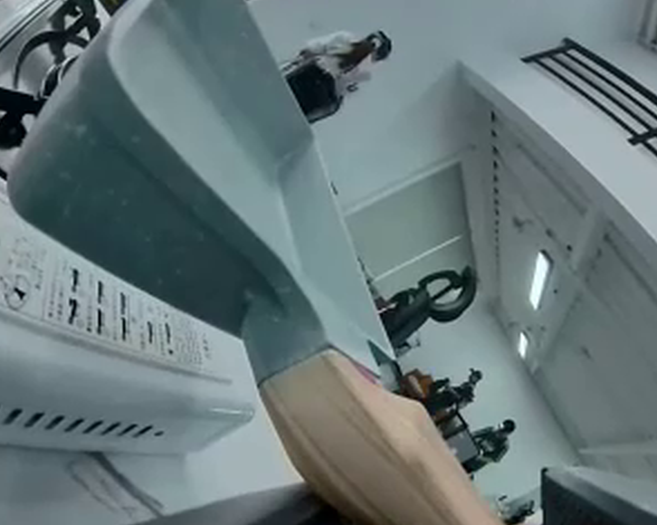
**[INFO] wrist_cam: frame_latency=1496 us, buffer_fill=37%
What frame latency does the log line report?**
The log line reports a frame latency of 1496 us.

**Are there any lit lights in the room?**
Yes, there are.

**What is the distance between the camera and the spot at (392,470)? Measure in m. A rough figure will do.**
0.1 m.

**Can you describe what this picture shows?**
A tilted view of a bright indoor workspace shows a large grey-green scoop-like plastic object up close, a white slotted casing with a printed label, and people and equipment in the background.

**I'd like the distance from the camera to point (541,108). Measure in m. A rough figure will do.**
2.2 m.

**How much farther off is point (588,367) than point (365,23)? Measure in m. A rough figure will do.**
0.6 m.

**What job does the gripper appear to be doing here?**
It seems to be holding or moving a grey-green plastic scoop or dustpan-like object.

